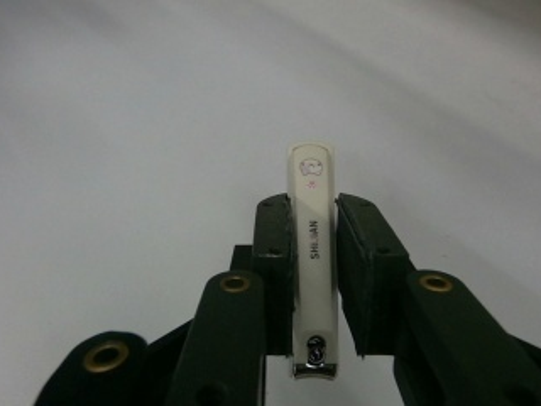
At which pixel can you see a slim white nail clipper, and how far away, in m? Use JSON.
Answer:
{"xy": [313, 246], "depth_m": 0.091}

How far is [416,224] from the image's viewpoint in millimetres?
151

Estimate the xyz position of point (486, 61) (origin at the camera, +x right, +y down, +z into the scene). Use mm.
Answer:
(114, -75, 190)

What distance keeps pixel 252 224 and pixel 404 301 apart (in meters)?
0.099

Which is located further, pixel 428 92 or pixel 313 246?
pixel 428 92

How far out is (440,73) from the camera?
0.189 m

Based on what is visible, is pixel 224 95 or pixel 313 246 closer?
pixel 313 246

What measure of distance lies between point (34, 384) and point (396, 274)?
14.4cm

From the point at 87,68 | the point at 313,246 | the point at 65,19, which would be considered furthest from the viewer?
the point at 65,19

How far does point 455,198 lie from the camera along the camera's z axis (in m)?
0.154

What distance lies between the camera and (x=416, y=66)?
194 millimetres

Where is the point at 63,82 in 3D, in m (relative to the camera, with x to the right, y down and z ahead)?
(-0.124, -0.073, 0.223)

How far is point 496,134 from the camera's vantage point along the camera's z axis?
0.167m

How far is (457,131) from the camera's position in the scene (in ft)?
0.559

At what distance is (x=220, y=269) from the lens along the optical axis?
0.153 m

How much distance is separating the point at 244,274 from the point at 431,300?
0.112ft

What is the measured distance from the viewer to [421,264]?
0.470ft

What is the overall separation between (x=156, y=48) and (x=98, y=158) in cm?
8.3
